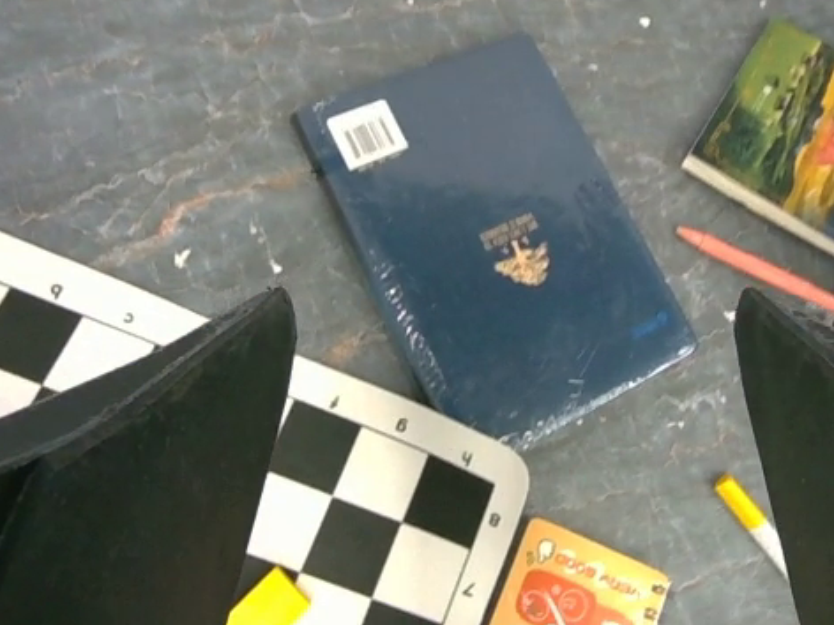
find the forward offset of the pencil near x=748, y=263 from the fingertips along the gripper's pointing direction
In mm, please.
About 191 mm along the axis.

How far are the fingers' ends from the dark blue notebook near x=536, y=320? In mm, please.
About 267 mm straight-line.

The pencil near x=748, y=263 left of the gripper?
No

